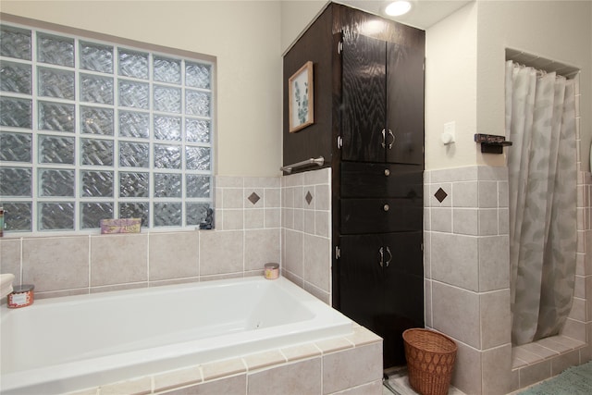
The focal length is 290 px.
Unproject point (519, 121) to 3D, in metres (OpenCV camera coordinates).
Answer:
(1.30, -0.44, 1.67)

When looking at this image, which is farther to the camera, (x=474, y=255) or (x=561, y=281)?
(x=561, y=281)

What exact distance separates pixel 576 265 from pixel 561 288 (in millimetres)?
196

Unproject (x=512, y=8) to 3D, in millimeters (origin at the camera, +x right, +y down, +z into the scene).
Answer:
(1219, -1060, 1610)

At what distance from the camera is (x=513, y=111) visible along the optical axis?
1.68 metres

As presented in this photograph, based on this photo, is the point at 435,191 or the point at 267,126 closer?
the point at 435,191

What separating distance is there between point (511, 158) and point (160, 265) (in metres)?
2.25

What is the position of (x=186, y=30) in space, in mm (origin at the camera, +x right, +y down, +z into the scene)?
(-738, -1127, 1929)

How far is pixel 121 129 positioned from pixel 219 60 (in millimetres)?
809

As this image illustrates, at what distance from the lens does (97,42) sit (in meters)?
1.79

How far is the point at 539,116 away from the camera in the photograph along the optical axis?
69.4 inches

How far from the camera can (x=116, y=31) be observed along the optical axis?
1759 mm

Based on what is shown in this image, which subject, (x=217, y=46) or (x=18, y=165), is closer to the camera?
(x=18, y=165)

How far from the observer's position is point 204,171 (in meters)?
2.10

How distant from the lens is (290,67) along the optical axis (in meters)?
2.04

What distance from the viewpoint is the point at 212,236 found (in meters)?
2.00

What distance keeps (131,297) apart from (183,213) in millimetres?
610

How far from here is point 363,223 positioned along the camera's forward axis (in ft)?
5.40

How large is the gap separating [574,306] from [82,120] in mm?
3397

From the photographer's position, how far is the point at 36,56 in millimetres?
1673

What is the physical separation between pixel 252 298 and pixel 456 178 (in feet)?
4.83
